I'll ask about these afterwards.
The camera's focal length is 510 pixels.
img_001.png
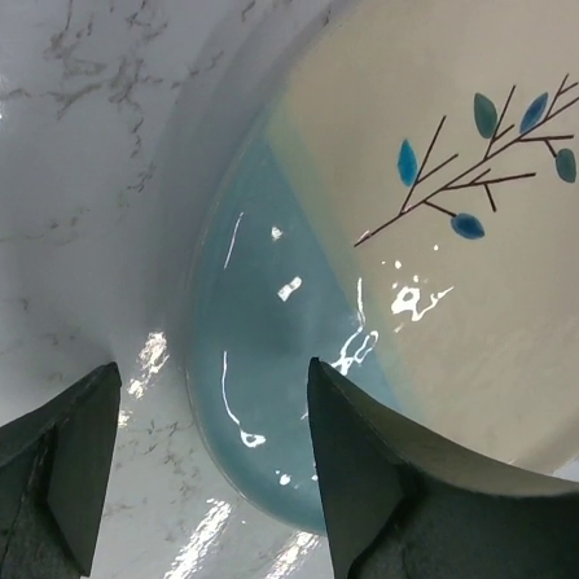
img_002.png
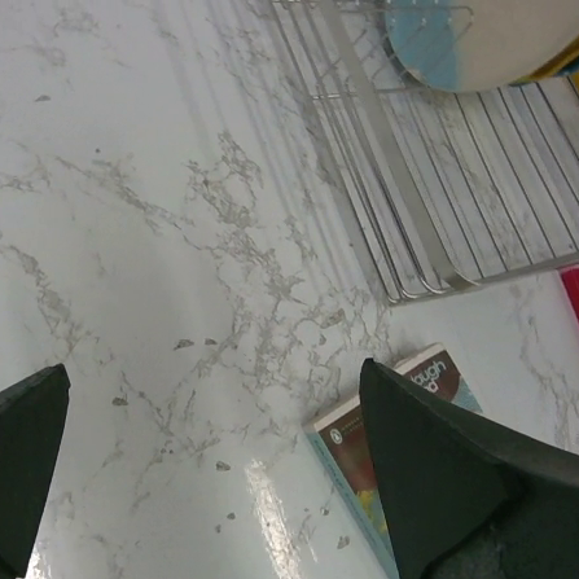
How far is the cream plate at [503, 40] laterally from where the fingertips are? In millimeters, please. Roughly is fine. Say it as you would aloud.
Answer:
two hundred forty-five millimetres right
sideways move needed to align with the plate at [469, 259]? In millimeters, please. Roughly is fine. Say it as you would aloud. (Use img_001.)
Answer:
eighty-six millimetres right
